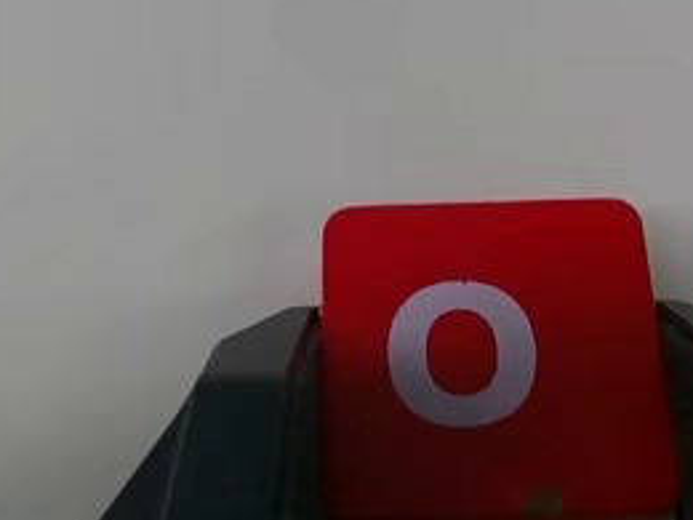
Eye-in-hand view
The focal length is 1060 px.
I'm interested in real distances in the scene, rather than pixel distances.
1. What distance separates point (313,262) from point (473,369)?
~3.4 centimetres
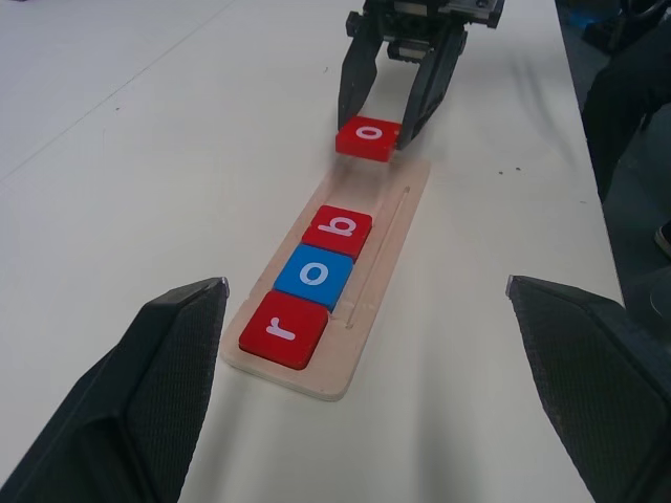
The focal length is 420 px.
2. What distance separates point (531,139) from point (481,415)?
~21.2 centimetres
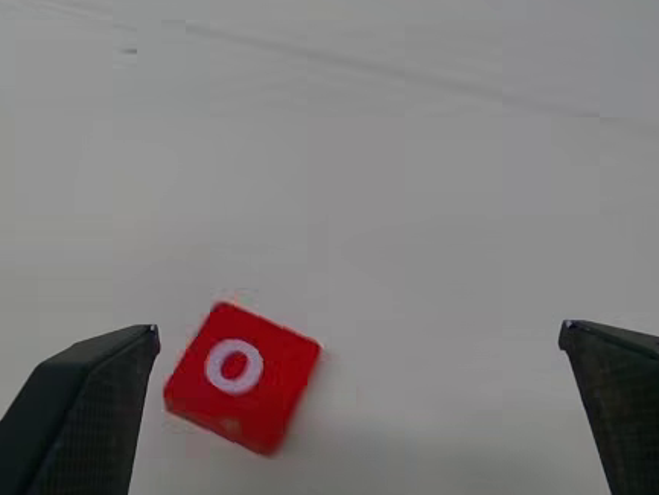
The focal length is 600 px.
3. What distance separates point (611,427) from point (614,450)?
~0.3 centimetres
